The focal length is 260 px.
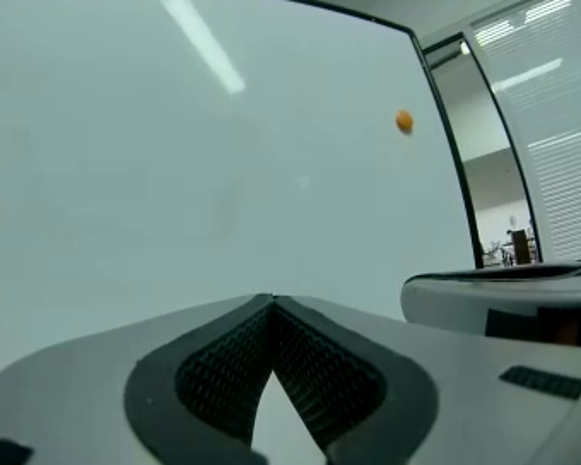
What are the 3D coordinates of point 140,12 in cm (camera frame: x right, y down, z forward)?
(-20.5, -29.0, 23.4)

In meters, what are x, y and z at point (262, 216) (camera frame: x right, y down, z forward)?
(-0.028, -0.016, 0.258)

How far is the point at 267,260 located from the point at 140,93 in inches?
9.04

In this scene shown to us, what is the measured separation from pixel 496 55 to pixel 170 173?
1582 mm

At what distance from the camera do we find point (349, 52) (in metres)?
0.33

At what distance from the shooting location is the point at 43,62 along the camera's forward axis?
189mm

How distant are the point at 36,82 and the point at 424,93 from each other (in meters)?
0.57

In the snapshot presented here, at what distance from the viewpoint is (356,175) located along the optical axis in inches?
11.77

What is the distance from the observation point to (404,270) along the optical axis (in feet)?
0.99

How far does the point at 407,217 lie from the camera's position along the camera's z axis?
0.31 meters

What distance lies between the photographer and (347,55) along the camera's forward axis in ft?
1.07

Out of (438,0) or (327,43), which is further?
(438,0)

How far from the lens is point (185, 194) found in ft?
0.78

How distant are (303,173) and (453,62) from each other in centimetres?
184.9

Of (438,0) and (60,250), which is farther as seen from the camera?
(438,0)

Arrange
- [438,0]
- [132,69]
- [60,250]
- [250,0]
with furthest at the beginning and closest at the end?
[438,0]
[250,0]
[132,69]
[60,250]

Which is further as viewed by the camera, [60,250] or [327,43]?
[327,43]

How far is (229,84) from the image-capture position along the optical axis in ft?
0.86

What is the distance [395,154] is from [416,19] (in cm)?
163.5

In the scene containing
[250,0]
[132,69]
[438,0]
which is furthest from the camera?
[438,0]

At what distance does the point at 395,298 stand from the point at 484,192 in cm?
166.7

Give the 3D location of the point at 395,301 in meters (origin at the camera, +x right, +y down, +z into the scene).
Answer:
(0.119, 0.082, 0.292)

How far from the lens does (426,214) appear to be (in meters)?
0.32
